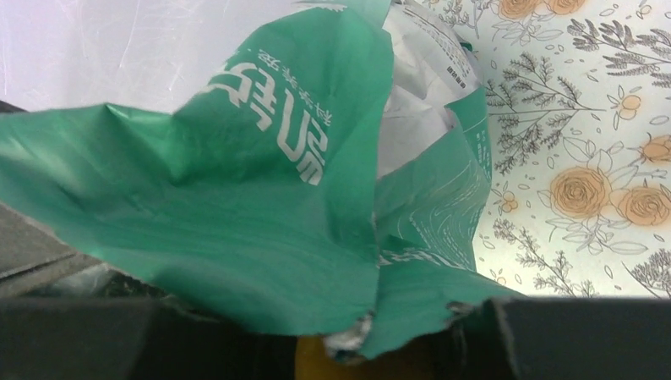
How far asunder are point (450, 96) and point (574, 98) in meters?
0.163

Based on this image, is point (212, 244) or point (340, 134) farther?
point (340, 134)

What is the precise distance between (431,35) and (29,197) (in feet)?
0.615

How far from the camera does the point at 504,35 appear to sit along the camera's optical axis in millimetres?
329

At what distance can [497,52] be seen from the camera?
13.06 inches

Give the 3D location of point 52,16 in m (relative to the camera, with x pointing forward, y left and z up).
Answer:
(0.417, 0.320, 0.196)

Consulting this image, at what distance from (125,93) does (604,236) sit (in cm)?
55.9

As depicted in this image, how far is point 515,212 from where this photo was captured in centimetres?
30.3

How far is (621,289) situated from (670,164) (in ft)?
0.294

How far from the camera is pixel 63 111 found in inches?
2.62

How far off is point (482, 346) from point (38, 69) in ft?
1.839

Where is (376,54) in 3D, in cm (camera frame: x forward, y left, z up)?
(12.1, -1.4, 4.5)

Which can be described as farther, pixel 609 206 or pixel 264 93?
pixel 609 206

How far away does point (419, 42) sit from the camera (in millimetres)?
186

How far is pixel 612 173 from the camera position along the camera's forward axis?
0.844 feet

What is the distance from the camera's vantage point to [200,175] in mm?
75

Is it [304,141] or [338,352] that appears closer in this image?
[338,352]

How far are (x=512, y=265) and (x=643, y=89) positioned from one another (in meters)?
0.158

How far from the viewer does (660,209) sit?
9.28 inches

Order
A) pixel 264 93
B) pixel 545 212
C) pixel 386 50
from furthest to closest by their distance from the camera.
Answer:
pixel 545 212, pixel 386 50, pixel 264 93

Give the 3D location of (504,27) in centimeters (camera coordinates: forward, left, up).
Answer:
(32.9, -15.5, 14.8)

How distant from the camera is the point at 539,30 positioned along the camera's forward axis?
306mm

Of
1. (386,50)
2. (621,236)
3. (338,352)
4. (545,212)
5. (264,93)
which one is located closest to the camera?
(338,352)
